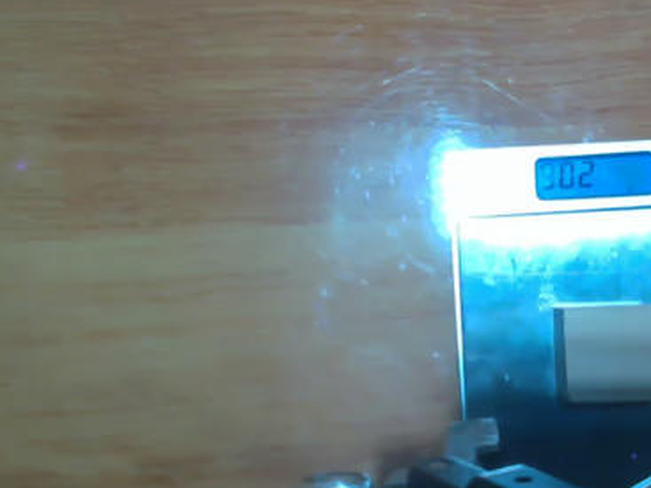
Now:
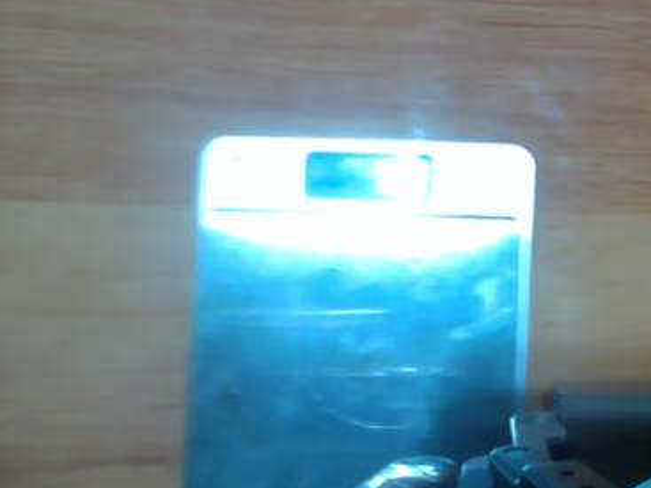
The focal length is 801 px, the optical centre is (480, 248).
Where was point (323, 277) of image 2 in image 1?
[571, 272]
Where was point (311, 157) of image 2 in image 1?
[539, 163]
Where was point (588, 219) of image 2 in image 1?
out of view
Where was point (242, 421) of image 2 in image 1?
[512, 410]
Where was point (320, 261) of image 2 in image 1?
[564, 257]
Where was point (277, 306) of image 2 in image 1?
[533, 301]
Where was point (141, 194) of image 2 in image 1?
[385, 212]
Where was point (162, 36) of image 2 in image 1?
[389, 66]
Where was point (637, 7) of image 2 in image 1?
out of view
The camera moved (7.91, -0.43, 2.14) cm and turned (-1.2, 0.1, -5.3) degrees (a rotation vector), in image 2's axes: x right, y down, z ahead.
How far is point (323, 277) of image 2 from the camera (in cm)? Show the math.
In image 1: (571, 272)
Lens distortion: small
Without the rotation = (571, 272) rotated by (1.2, -0.1, 5.3) degrees = (568, 263)
Disparity in x = 568 − 323 = 245 px
Pixels from centre = 568 − 480 = 88 px
Depth = (focal length × move right − pixels from centre × move ahead) ÷ disparity = (801 × 7.91 − 88 × 2.14) ÷ 245 = (6335.91 − 188.32) ÷ 245 = 6147.59 ÷ 245 = 25.1 cm
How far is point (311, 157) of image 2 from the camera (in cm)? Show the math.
In image 1: (539, 163)
Lens distortion: small
Without the rotation = (539, 163) rotated by (1.2, -0.1, 5.3) degrees = (546, 152)
Disparity in x = 546 − 311 = 235 px
Pixels from centre = 546 − 480 = 66 px
Depth = (focal length × move right − pixels from centre × move ahead) ÷ disparity = (801 × 7.91 − 66 × 2.14) ÷ 235 = (6335.91 − 141.24) ÷ 235 = 6194.67 ÷ 235 = 26.4 cm
